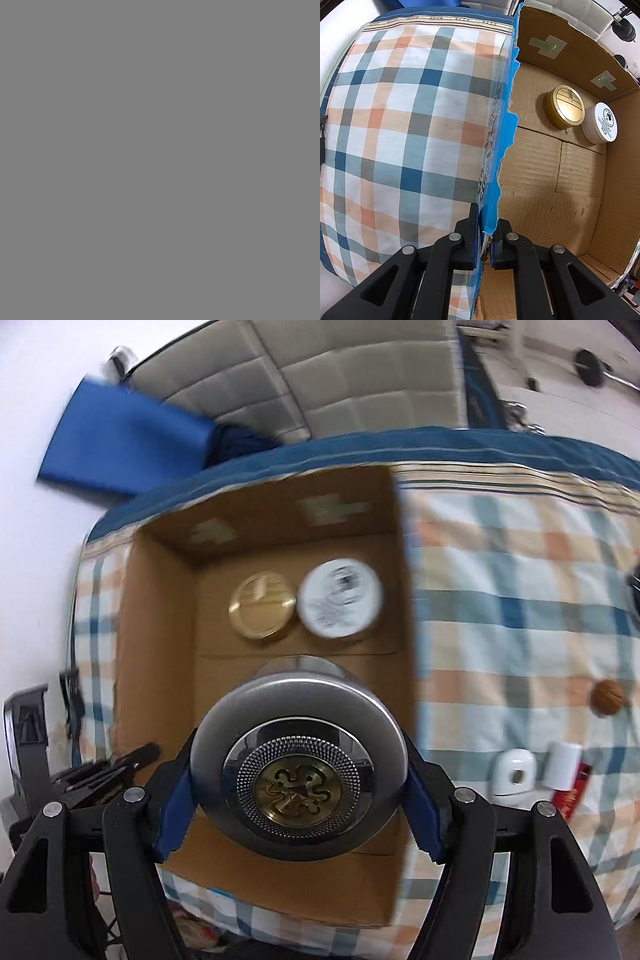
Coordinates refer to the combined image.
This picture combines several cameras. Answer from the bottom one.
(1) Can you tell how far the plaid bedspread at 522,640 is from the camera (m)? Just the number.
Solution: 0.253
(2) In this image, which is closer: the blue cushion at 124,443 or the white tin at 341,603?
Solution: white tin
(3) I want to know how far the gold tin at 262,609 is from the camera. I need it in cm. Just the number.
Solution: 30.0
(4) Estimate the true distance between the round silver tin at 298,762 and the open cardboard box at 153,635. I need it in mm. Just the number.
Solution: 270
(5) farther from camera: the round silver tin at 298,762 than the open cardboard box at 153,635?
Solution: No
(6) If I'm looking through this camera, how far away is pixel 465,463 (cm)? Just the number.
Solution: 28.1
